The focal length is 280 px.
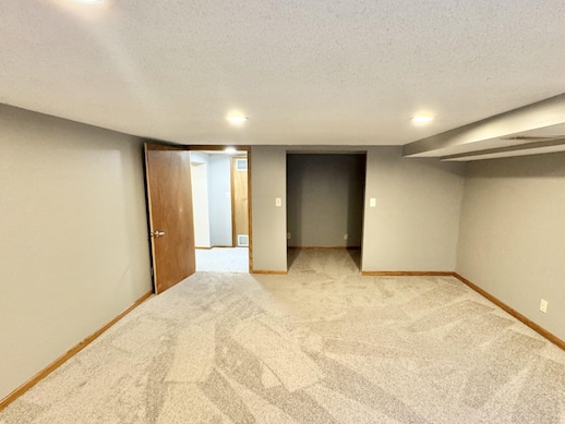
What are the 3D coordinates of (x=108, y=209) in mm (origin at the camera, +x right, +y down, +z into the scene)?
(-1770, -16, 2972)

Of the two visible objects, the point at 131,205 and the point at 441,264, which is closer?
the point at 131,205

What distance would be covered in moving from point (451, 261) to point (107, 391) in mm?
4448

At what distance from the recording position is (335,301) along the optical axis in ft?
11.2

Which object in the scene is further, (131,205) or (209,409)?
(131,205)

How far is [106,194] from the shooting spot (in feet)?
9.63

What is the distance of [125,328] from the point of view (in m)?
2.88

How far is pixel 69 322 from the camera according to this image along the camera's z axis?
2.44 metres

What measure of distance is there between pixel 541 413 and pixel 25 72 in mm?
3437

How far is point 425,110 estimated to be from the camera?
190cm

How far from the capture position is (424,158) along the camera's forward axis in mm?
4031

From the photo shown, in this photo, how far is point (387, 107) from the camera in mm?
1833

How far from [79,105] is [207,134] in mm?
1396

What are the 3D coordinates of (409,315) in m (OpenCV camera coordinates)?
(1.41, 1.15, 3.02)

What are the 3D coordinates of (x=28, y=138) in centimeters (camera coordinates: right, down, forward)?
(-180, -52, 212)

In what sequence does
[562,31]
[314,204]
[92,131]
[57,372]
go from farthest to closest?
[314,204] > [92,131] > [57,372] > [562,31]

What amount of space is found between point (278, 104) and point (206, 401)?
6.65 feet

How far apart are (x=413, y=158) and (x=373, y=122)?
6.63 ft

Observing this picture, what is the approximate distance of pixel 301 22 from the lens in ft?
2.88

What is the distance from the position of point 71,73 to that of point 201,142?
2.62m

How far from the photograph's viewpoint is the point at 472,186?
3.80 meters

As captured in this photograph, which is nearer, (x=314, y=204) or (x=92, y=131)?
(x=92, y=131)

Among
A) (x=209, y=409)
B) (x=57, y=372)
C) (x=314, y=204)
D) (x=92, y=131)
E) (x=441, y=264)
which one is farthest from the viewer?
(x=314, y=204)
